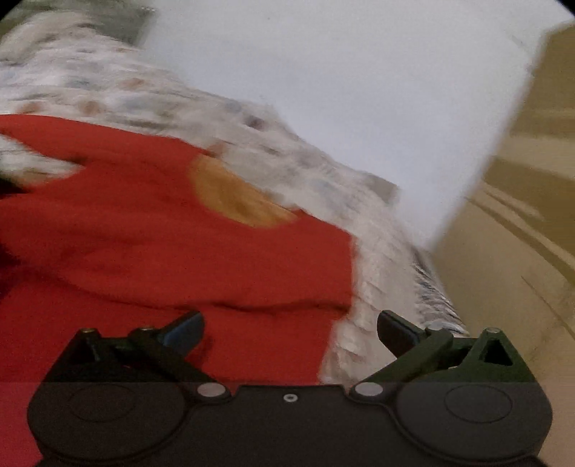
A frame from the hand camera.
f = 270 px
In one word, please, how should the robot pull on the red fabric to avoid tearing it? Gently
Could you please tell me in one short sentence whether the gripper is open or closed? The gripper is open.
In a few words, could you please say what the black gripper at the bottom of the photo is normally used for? Grasping and holding objects
Where along the depth axis is the spot at pixel column 400, row 234, counting from the camera in centimetres? No need to be exact. Leave out the unit. 56
